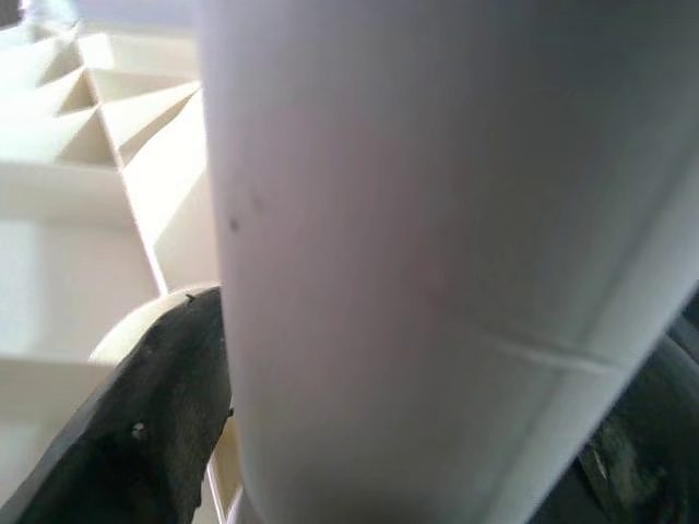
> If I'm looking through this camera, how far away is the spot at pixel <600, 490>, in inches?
2.6 in
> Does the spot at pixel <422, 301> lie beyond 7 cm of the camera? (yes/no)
no
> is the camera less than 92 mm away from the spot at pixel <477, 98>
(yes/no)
yes
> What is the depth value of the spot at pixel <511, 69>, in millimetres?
41 mm
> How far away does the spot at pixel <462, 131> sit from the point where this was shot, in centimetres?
4.3 cm
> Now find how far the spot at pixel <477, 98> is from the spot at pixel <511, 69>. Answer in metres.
0.004 m
